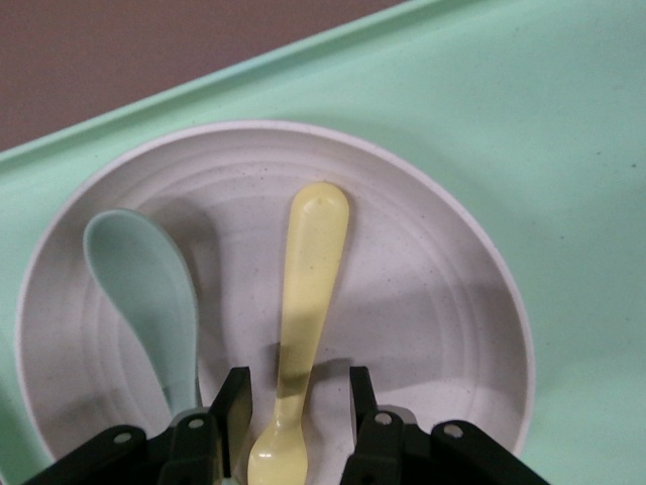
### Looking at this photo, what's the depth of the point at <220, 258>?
16.3 centimetres.

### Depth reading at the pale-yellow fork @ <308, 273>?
15.1 centimetres.

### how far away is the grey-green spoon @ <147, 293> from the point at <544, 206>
16.1 centimetres.

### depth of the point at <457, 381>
16.6 centimetres.

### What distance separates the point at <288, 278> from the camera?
15.5 centimetres.

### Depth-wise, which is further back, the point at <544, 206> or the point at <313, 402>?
The point at <313, 402>.

